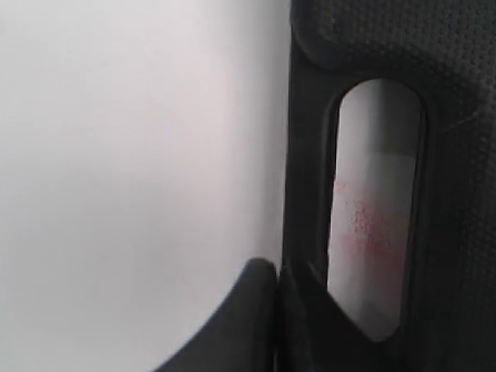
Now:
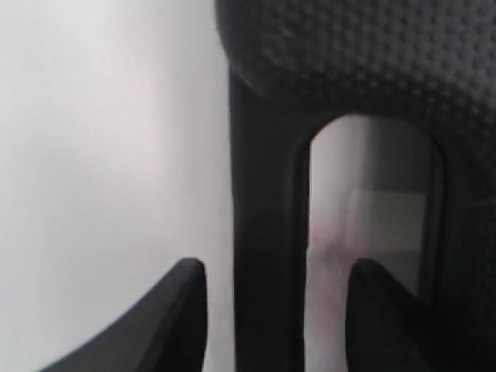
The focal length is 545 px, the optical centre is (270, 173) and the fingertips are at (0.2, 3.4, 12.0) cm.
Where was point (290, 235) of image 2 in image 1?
[324, 168]
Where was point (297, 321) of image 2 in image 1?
[326, 238]
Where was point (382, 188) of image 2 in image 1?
[387, 152]
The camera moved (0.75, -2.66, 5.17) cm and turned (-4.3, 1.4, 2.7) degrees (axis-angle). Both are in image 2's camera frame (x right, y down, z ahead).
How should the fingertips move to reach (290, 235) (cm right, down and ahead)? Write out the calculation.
In image 1: (324, 168)
Lens distortion: small
With the camera's turn undone = (324, 168) rotated by (4.3, -1.4, -2.7) degrees = (309, 125)
Disparity in y = 125 - 235 = -110 px
Pixels from centre = 125 - 173 = -48 px
Depth = (focal length * move down - pixels from centre * move ahead) / disparity = (545 * (-2.66) - (-48) * 5.17) / (-110) = (-1449.7 - (-248.16)) / (-110) = -1201.54 / (-110) = 10.9 cm
Right of the camera = (x - centre x) * depth / focal length = (290 - 270) * 10.9 / 545 = 0.4 cm
Down from the camera = (y - centre y) * depth / focal length = (235 - 173) * 10.9 / 545 = 1.2 cm
Offset = (right, down, depth) - fingertips = (0.4, 1.2, 10.9) - (0.2, 3.4, 12.0) = (0.2, -2.2, -1.1) cm
Between the fingers? no
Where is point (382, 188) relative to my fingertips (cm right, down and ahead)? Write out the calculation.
In image 1: (387, 152)
Lens distortion: small
With the camera's turn undone = (387, 152) rotated by (4.3, -1.4, -2.7) degrees = (372, 106)
Disparity in y = 106 - 188 = -82 px
Pixels from centre = 106 - 173 = -67 px
Depth = (focal length * move down - pixels from centre * move ahead) / disparity = (545 * (-2.66) - (-67) * 5.17) / (-82) = (-1449.7 - (-346.39)) / (-82) = -1103.31 / (-82) = 13.5 cm
Right of the camera = (x - centre x) * depth / focal length = (382 - 270) * 13.5 / 545 = 2.8 cm
Down from the camera = (y - centre y) * depth / focal length = (188 - 173) * 13.5 / 545 = 0.4 cm
Offset = (right, down, depth) - fingertips = (2.8, 0.4, 13.5) - (0.2, 3.4, 12.0) = (2.6, -3.0, 1.5) cm
Between the fingers? no
